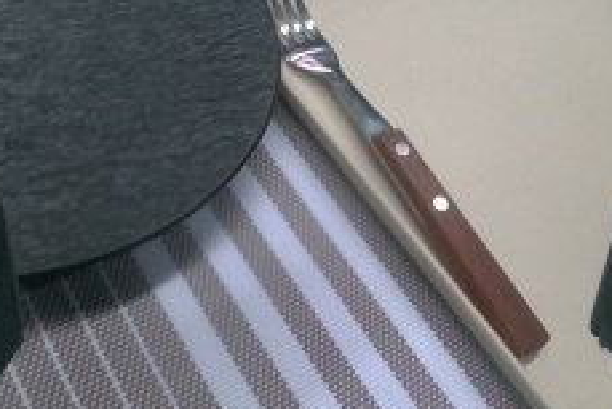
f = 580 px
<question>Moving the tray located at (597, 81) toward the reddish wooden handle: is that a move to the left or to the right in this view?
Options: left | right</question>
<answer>left</answer>
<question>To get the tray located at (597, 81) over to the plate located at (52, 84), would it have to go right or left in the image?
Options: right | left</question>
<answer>left</answer>
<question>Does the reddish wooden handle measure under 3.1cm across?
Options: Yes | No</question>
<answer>Yes</answer>
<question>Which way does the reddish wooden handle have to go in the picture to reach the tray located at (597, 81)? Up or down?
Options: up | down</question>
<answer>up</answer>
